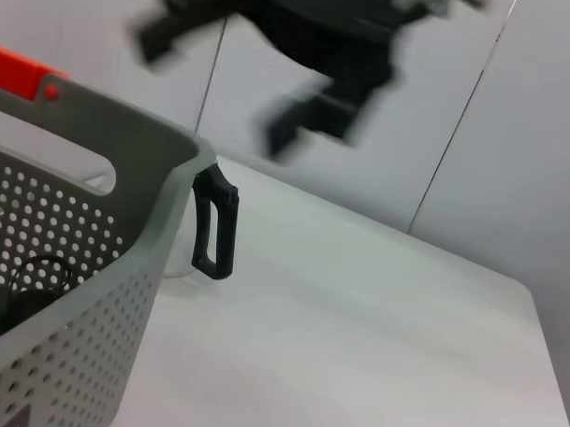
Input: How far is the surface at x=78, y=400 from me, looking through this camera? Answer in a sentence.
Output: The range from the camera to the surface at x=78, y=400 is 27.2 centimetres.
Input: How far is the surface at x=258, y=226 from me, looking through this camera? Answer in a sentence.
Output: The range from the camera to the surface at x=258, y=226 is 75.2 centimetres.
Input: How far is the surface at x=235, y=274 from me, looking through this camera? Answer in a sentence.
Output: The range from the camera to the surface at x=235, y=274 is 61.4 centimetres.
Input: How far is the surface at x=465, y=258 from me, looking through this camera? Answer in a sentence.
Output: The range from the camera to the surface at x=465, y=258 is 94.1 centimetres.
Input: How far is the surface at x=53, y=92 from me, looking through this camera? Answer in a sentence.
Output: The range from the camera to the surface at x=53, y=92 is 36.0 centimetres.
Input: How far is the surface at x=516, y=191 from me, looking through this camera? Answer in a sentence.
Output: The range from the camera to the surface at x=516, y=191 is 88.8 centimetres.
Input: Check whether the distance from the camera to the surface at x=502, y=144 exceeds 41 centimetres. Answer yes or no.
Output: Yes
